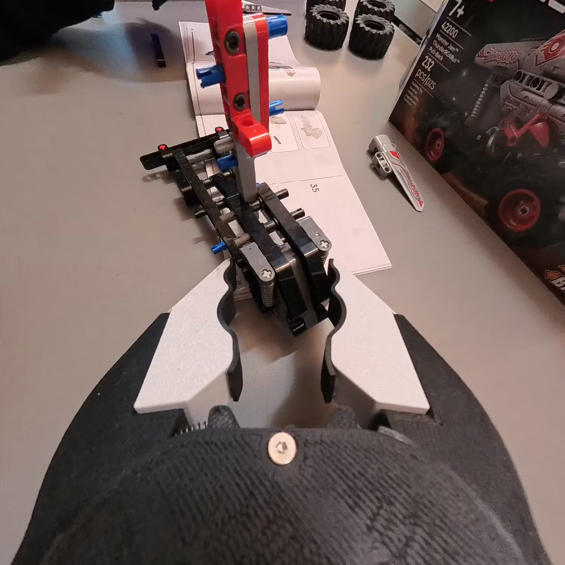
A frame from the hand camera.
Judge whether the point at (x=518, y=432) lies more than 0.3 m away from the camera. No
If I'm looking through this camera, how far away is the point at (x=212, y=425)? Answer in a sentence. The point at (x=212, y=425) sits about 0.056 m away.
Tell which is farther away: the point at (x=360, y=286) or the point at (x=547, y=520). Answer in a sentence. The farther one is the point at (x=547, y=520).
Is the point at (x=414, y=147) or is the point at (x=151, y=143) the farther one from the camera? Answer in a sentence. The point at (x=414, y=147) is the more distant one.
What is the distance between the camera and the point at (x=501, y=238)? Answer in a sentence. It's 0.216 m away.
Please determine how far apart the point at (x=501, y=238) and the point at (x=547, y=520) are. Tell me briefly. Roughly 0.198 m in a straight line.
How much distance lies between the point at (x=151, y=143) and the point at (x=518, y=432), point to point? Answer in a sentence. The distance is about 0.353 m.
